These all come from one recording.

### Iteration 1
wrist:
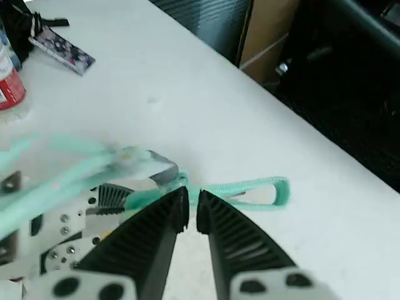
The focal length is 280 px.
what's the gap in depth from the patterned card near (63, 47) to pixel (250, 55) about 73.5 cm

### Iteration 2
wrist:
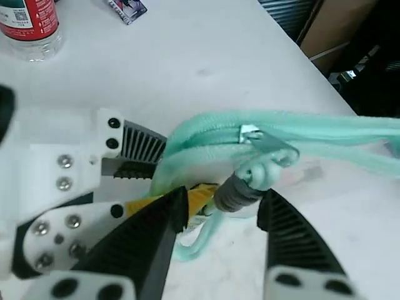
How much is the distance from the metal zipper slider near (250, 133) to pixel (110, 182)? about 21.8 cm
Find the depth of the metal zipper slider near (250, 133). about 12.2 cm
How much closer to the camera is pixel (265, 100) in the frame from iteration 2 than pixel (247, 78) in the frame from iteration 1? 16.5 cm
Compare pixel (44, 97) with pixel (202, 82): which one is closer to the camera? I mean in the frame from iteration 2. pixel (44, 97)
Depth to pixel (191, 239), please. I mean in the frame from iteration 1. about 38.0 cm
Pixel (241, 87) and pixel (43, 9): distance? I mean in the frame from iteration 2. about 26.0 cm
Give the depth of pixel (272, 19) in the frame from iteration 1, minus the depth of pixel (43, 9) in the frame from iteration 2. 89.6 cm
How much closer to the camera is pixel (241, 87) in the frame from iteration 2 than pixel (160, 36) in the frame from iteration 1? 18.4 cm
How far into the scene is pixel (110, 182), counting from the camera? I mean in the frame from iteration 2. about 29.9 cm
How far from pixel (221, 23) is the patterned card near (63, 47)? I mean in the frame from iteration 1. about 79.7 cm
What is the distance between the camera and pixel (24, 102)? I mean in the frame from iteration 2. about 31.5 cm
